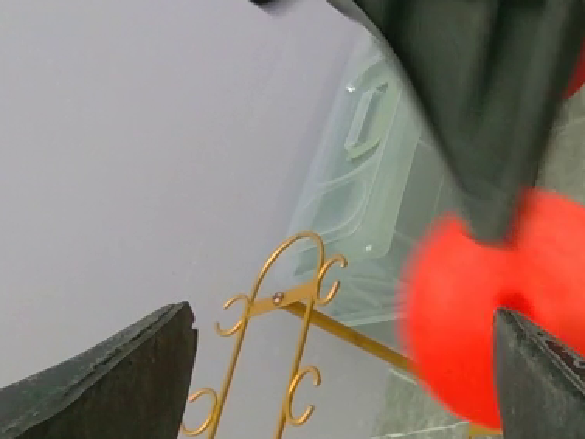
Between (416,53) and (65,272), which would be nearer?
(416,53)

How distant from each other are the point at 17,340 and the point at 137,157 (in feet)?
0.749

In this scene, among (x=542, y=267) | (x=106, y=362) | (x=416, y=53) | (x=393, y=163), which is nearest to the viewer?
(x=106, y=362)

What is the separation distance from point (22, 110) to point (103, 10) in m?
0.154

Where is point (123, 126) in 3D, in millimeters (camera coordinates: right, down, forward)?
(-184, -102, 768)

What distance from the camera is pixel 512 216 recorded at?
0.212 meters

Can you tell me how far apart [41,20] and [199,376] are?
41.6 centimetres

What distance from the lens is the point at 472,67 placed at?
218 millimetres

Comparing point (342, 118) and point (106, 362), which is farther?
point (342, 118)

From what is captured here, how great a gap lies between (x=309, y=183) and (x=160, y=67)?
0.726 ft

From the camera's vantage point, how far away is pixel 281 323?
809mm

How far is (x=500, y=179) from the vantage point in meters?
0.214

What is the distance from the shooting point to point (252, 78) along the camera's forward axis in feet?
2.829

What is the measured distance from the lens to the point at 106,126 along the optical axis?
29.83 inches

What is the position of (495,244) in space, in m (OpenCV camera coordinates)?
(0.067, 0.008, 0.215)

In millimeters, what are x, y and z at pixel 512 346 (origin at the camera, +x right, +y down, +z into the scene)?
(42, 24, 122)

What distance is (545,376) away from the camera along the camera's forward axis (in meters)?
0.100

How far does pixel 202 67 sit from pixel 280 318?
317mm

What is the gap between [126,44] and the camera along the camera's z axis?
79.0 cm

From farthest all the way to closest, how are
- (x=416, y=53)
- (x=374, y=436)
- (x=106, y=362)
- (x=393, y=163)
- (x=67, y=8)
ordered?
(x=374, y=436)
(x=67, y=8)
(x=393, y=163)
(x=416, y=53)
(x=106, y=362)

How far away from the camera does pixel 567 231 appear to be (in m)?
0.202

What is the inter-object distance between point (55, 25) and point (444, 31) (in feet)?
2.063

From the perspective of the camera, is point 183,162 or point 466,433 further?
point 183,162
